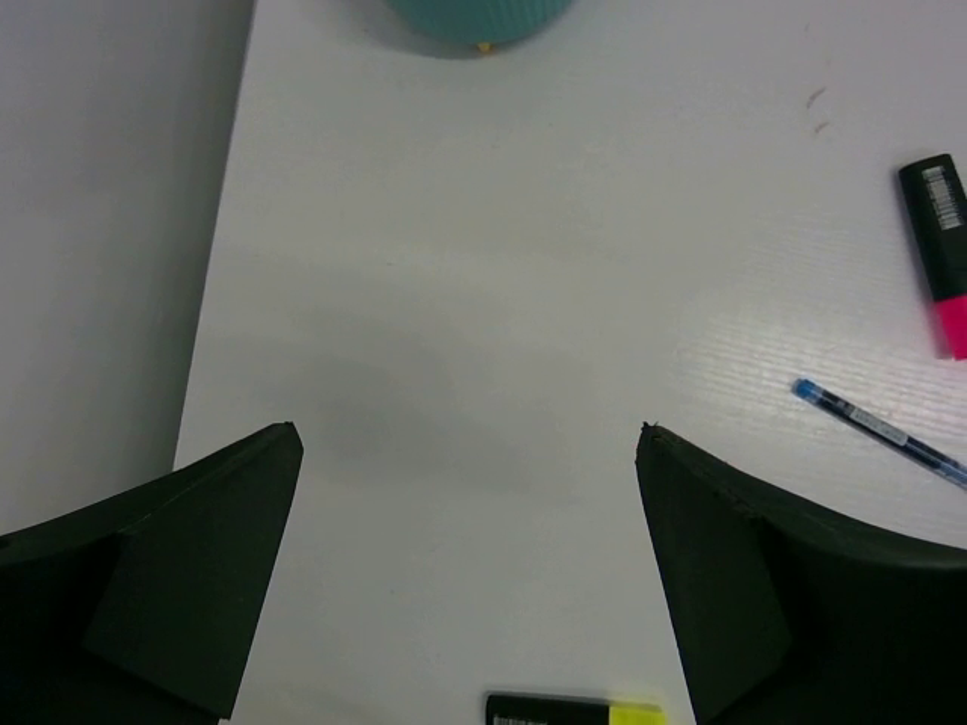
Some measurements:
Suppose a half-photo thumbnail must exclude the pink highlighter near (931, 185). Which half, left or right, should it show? Left
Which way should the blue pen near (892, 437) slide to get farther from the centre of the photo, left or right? Right
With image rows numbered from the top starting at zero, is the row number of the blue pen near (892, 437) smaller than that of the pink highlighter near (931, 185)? No
